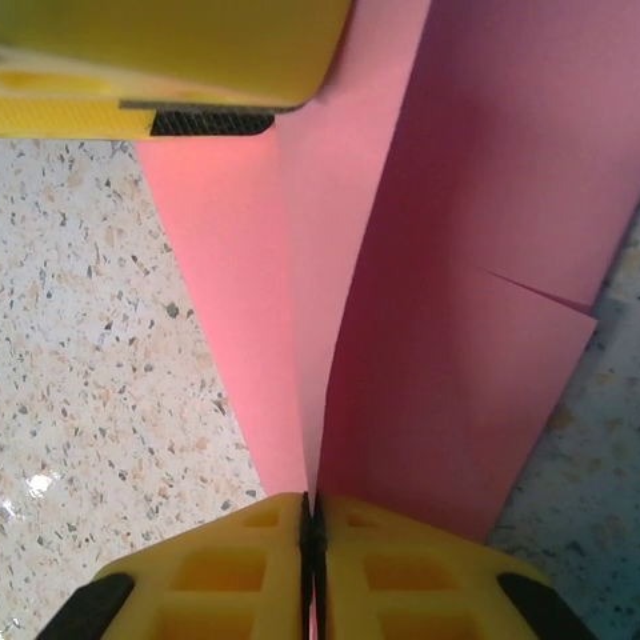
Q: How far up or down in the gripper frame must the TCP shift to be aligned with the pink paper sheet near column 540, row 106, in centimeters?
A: 6.8 cm up
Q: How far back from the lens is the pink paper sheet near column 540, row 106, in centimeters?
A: 7.4 cm
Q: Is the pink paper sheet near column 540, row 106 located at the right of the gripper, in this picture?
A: Yep
